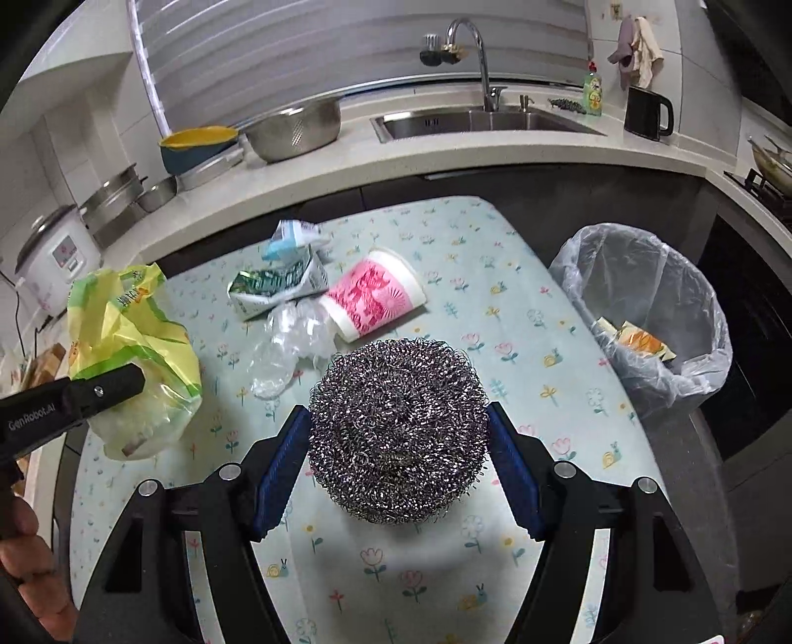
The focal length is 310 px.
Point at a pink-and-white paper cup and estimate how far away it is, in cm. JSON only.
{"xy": [374, 300], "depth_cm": 26.7}
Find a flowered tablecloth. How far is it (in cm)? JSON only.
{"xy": [495, 377], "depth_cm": 23.8}
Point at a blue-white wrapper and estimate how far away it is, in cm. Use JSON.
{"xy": [292, 238], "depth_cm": 35.0}
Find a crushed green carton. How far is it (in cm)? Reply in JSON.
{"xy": [277, 290], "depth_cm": 32.8}
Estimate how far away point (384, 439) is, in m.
0.10
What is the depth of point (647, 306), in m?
0.37
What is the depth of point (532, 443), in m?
0.09
